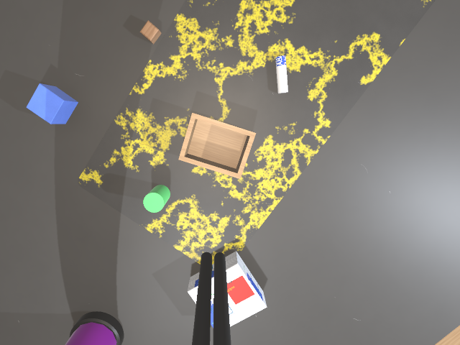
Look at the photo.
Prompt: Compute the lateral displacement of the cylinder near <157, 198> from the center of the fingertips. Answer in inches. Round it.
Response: 3 inches to the left

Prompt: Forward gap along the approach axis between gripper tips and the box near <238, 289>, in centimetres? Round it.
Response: 25 centimetres

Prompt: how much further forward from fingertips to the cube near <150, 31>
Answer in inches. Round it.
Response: 11 inches

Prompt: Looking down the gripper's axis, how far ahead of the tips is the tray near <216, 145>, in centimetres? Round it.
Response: 29 centimetres

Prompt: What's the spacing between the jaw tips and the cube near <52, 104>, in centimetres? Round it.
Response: 36 centimetres

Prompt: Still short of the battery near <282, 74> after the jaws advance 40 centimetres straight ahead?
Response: no

